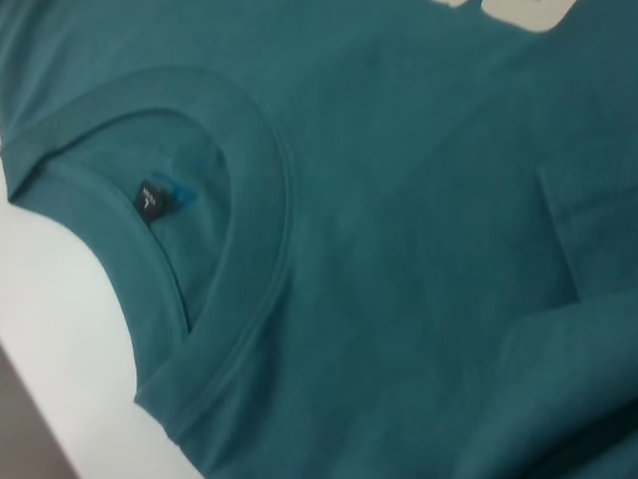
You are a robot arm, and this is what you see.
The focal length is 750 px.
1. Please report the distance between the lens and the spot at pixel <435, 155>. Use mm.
292 millimetres
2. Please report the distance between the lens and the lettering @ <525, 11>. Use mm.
295 millimetres
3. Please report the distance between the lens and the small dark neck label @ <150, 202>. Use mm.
347 millimetres
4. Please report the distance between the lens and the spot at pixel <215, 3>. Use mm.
386 millimetres
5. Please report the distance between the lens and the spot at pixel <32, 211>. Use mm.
392 millimetres
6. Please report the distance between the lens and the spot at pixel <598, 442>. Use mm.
231 millimetres
